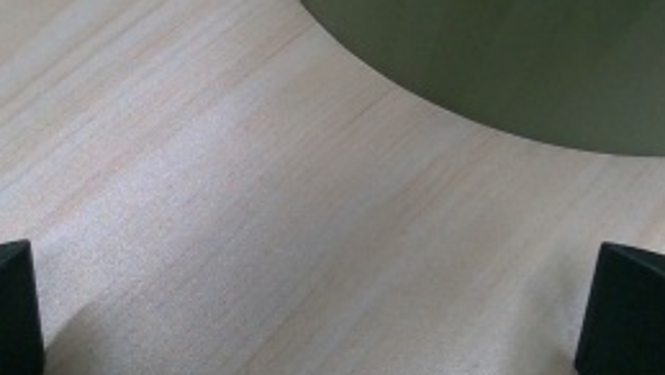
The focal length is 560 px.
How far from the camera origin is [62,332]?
0.093 meters

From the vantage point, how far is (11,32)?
12.6cm

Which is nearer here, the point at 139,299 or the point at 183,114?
the point at 139,299

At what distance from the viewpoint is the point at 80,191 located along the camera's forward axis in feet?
0.352

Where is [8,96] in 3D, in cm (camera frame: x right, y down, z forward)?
(-7.2, -2.0, 11.7)

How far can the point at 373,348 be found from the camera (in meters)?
0.099

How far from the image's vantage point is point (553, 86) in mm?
108

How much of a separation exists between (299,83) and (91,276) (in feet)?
0.201

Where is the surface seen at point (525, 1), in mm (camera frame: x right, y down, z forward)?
(30, -29, 95)

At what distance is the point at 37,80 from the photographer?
0.393ft

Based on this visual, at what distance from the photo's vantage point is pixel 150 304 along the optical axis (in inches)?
3.83

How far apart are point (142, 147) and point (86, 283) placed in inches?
1.23

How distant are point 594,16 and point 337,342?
67 millimetres

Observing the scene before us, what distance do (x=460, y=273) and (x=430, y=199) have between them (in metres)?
0.016

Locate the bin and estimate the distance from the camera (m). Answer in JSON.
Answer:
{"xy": [563, 32], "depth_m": 0.097}

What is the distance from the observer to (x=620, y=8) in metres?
0.091
